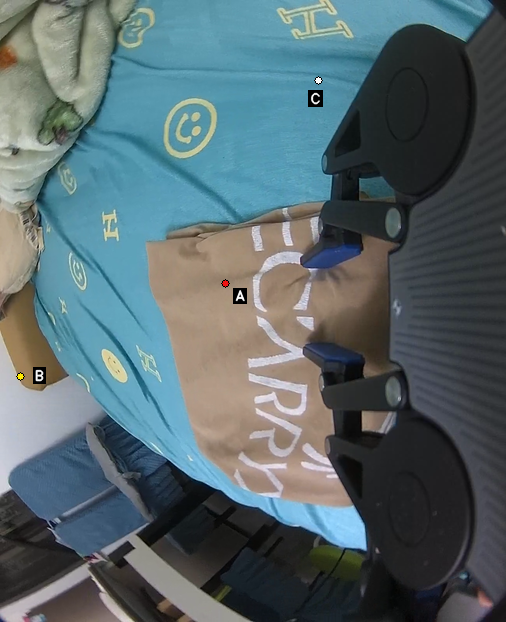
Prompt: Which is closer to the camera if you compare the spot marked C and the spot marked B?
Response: Between the spot marked C and the spot marked B, the lens is nearest to the spot marked C.

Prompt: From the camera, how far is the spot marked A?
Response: The spot marked A appears at a camera distance of 200 mm.

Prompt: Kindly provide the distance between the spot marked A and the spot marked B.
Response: The segment joining the spot marked A and the spot marked B has a length of 1101 mm.

